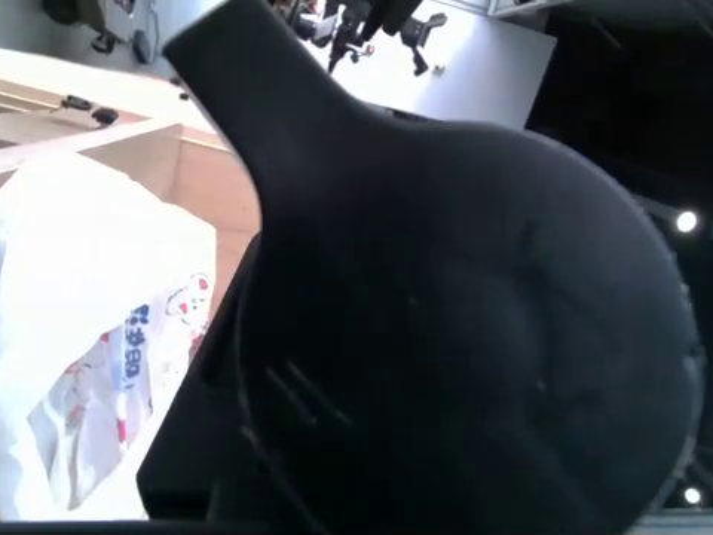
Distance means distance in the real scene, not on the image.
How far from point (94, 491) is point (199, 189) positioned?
0.453m

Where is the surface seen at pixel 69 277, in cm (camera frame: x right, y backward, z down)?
(-15.3, -24.8, 0.5)

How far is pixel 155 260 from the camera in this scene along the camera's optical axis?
0.279 metres

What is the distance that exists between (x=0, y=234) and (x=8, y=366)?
0.232 feet

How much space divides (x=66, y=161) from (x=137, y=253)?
7.3 centimetres

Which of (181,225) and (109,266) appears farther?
(181,225)

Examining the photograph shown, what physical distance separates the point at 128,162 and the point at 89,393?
0.241m

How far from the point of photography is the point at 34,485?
25.7cm

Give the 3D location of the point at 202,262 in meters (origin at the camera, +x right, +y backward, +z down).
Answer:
(-0.124, -0.385, -0.004)

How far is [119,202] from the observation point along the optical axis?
11.54 inches

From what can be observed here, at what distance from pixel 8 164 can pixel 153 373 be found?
11.05 inches

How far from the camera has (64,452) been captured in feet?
1.468

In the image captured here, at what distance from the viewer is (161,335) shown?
17.94 inches

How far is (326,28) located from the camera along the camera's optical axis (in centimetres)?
195.5

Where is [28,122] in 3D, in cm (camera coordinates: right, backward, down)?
(-35.3, -49.6, -15.6)

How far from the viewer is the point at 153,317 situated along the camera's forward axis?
42.8 cm

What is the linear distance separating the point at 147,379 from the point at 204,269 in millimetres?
172

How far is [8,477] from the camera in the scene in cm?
23.2

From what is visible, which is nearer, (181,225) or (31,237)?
(31,237)

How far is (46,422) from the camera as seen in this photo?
39.8 centimetres
